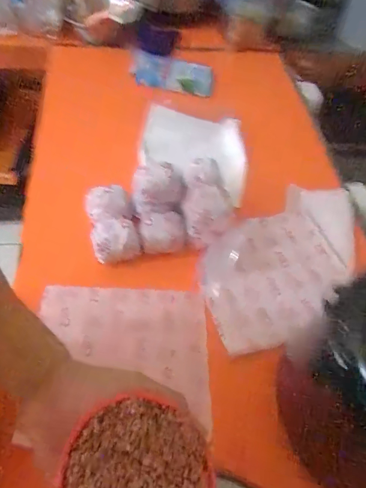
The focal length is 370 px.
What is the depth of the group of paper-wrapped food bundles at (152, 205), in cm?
69.8
